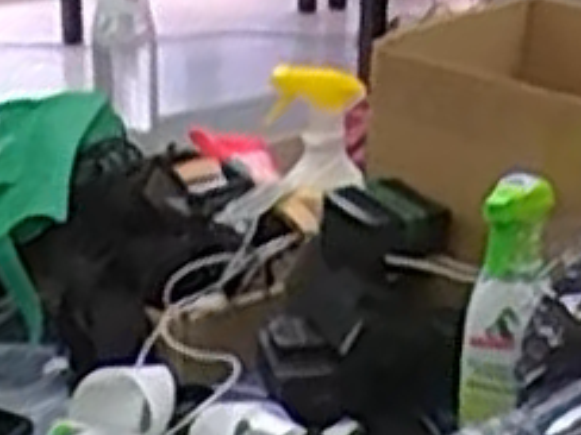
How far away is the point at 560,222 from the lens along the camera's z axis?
1.094 metres

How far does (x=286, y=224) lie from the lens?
1.315m

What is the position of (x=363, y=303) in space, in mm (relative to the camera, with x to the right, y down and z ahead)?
(52, 62, 1109)

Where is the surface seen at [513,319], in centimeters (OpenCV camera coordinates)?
(15.5, 7.1, 106.2)

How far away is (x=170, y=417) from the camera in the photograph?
109.3 centimetres

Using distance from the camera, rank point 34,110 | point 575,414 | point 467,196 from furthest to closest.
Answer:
1. point 34,110
2. point 467,196
3. point 575,414

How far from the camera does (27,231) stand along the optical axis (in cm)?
122.3

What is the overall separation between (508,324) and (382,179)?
180 mm

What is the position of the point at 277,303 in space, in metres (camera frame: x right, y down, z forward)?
(-0.010, 0.065, 1.165)

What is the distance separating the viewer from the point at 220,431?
108.8 cm

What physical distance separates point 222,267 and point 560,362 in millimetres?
289

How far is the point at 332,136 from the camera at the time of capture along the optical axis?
1412mm

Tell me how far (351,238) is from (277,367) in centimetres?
11.7

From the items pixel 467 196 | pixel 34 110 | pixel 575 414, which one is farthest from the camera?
pixel 34 110

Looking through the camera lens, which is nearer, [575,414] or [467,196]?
[575,414]

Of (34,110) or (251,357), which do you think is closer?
(251,357)

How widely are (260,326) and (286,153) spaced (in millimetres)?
350

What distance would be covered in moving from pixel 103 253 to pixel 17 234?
8.4cm

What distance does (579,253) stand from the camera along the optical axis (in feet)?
3.441

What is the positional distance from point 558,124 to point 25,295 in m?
0.452

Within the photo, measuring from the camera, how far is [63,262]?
1.278 m

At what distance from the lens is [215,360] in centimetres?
116.3
